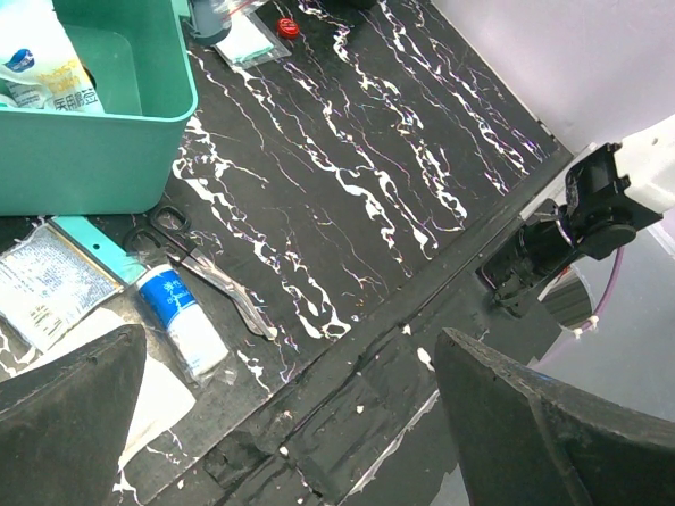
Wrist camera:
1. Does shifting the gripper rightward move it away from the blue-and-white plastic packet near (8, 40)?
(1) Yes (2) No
1
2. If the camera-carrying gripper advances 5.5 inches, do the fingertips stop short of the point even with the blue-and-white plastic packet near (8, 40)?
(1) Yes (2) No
1
